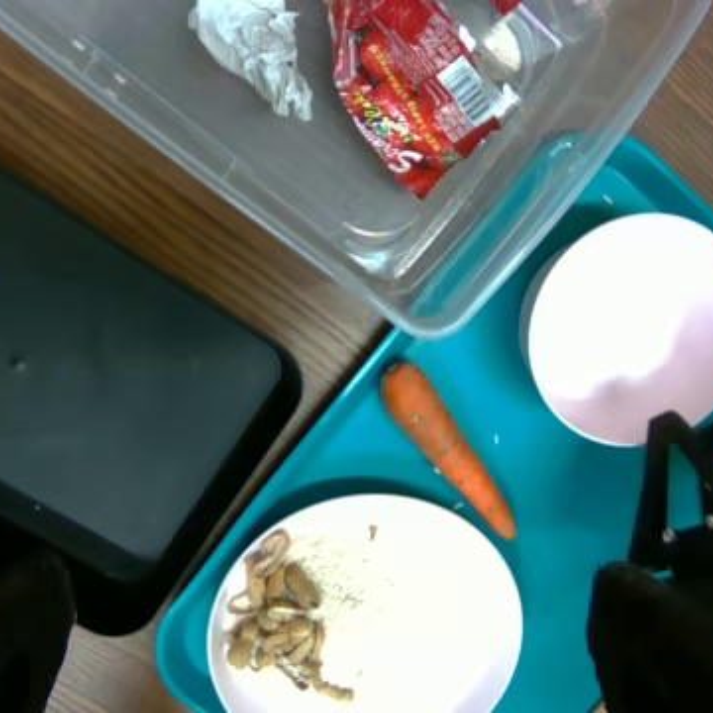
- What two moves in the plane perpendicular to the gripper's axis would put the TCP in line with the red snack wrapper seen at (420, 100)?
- right: 4.3 centimetres / up: 4.7 centimetres
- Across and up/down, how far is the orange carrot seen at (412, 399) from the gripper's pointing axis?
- right: 4.2 centimetres / down: 9.8 centimetres
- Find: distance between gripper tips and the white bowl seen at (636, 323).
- approximately 32.8 centimetres
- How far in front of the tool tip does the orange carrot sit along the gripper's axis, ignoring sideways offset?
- approximately 22.7 centimetres
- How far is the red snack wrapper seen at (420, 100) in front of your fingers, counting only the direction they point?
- approximately 26.6 centimetres
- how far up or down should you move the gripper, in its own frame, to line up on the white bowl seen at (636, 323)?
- down: 7.2 centimetres
